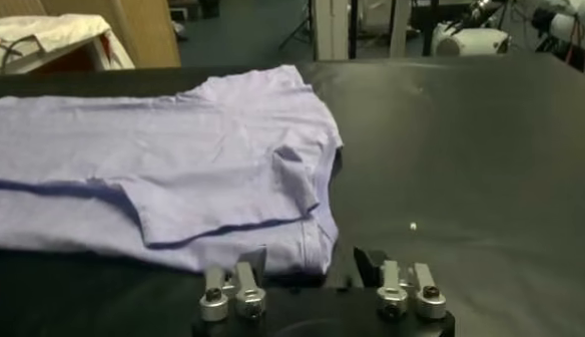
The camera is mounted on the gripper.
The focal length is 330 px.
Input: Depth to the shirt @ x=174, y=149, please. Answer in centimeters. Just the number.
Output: 39.2
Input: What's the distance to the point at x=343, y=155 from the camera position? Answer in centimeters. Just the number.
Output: 36.4
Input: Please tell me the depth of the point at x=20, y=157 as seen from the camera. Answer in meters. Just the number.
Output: 0.403
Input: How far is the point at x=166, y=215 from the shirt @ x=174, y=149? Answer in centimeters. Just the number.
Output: 12.5
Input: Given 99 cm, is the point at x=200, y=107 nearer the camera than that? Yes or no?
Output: yes
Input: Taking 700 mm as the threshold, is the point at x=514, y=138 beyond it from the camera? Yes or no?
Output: no
